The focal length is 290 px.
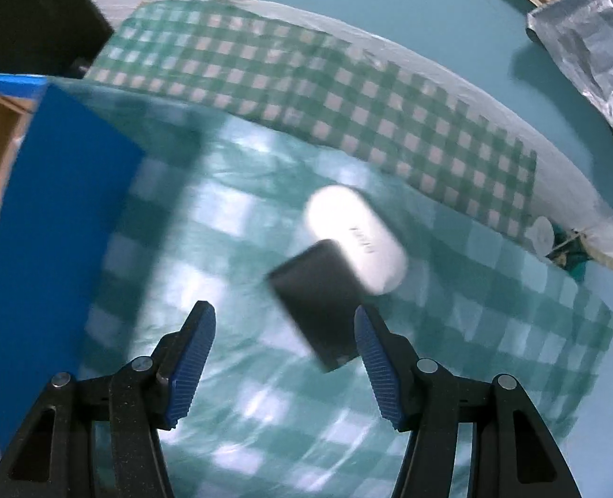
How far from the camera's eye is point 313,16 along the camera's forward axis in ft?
1.59

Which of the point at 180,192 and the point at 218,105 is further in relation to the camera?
the point at 218,105

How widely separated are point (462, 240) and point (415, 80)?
0.50 meters

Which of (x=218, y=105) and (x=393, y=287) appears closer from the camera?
(x=393, y=287)

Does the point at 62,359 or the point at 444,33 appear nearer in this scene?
the point at 62,359

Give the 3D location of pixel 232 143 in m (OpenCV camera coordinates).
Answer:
(-0.049, -0.071, 0.184)

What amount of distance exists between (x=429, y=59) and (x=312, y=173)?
20.90 inches

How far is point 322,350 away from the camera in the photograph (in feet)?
0.49

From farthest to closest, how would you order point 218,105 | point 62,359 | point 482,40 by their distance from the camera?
point 218,105 > point 482,40 > point 62,359

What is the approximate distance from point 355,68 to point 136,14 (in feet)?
1.99

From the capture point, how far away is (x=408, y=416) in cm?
6.5

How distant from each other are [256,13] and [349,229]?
0.65m

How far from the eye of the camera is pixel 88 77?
0.49 metres

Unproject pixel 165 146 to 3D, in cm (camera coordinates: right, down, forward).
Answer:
(-10.1, -7.4, 18.3)

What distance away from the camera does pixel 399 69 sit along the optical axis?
0.52 m

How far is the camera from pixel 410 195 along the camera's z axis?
191 mm

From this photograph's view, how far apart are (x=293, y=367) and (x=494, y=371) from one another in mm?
172

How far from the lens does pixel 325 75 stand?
1.676 ft

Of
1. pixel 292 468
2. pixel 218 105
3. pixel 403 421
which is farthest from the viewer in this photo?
pixel 218 105

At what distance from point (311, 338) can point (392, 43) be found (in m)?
0.61

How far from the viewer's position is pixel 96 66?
1.600 feet

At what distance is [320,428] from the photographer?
187 mm

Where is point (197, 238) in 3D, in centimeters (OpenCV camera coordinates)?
(-7.2, -0.7, 18.4)
